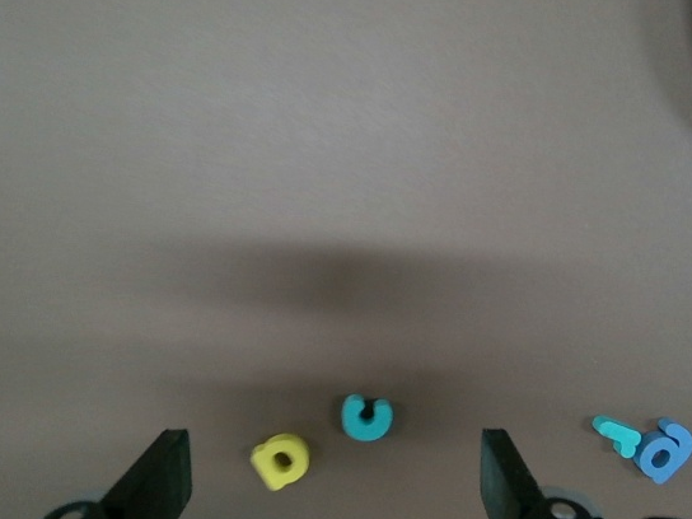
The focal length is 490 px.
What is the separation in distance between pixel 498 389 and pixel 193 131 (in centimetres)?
20.5

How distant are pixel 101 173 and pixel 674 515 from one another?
14.35 inches

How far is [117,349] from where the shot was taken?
252 mm

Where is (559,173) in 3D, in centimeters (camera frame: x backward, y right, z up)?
(-24.7, 10.9, 4.4)

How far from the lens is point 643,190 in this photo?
0.820ft

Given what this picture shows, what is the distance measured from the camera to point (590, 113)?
24.3 centimetres

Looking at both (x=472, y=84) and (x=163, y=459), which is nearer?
(x=163, y=459)

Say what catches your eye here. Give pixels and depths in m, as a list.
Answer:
- blue letter (662,447): 0.260 m

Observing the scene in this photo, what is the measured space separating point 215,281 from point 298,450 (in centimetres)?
9.7

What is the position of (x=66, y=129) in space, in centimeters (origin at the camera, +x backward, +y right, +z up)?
(-23.6, -13.2, 6.2)

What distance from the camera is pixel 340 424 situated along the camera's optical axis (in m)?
0.262

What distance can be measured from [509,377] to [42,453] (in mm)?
246

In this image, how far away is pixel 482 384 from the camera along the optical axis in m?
0.262

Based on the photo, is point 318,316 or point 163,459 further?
point 318,316

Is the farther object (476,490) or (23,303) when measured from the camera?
(476,490)

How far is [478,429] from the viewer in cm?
26.6

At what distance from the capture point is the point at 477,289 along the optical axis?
10.01 inches

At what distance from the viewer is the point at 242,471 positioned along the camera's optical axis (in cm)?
26.4
